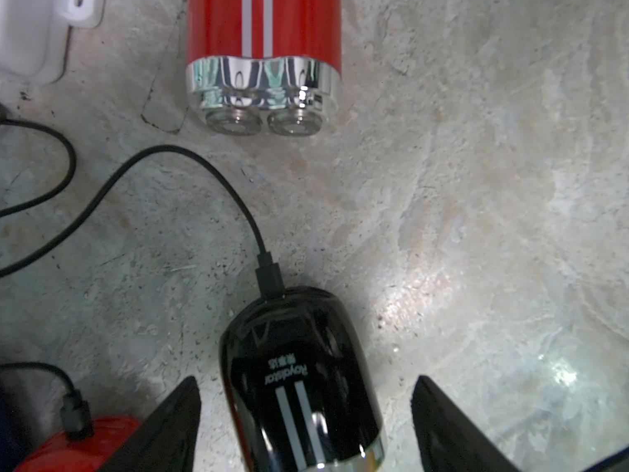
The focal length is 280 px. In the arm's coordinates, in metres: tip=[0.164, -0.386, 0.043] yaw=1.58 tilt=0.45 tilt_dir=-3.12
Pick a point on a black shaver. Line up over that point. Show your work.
Black shaver: pixel (291, 344)
Where the gripper would land: (306, 384)
Gap right in the picture ≈ -0.005 m
Gap up in the picture ≈ 0.014 m
Picture right, in the arm's axes = (cos(yaw), sin(yaw)) = (cos(1.58), sin(1.58)) = (-0.009, 1.000)
Picture up, in the arm's axes = (-sin(yaw), cos(yaw)) = (-1.000, -0.009)
Move = gap right × picture right + gap up × picture up = -0.005 × (-0.009, 1.000) + 0.014 × (-1.000, -0.009) = (-0.014, -0.005) m
New position = tip + move = (0.164, -0.386) + (-0.014, -0.005) = (0.150, -0.391) m
Distance to move = √((-0.014)² + (-0.005)²) = 0.015 m
Lined up to begin with (within 0.02 m)? 0.015 < 0.02, so yes
